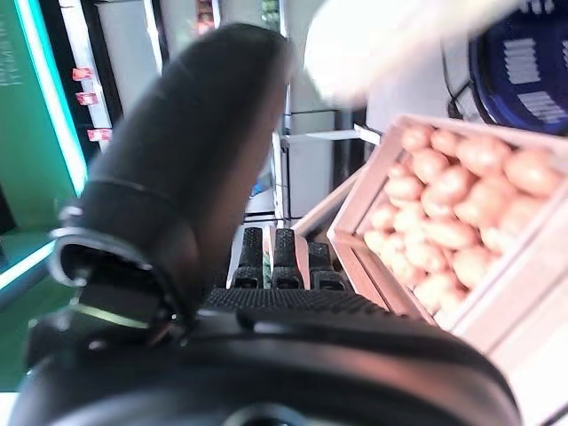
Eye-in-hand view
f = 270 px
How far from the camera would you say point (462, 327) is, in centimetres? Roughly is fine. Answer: I'd say 35 centimetres.
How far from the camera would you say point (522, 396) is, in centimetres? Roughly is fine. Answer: I'd say 34 centimetres.
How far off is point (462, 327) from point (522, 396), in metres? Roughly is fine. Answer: Roughly 0.13 metres.
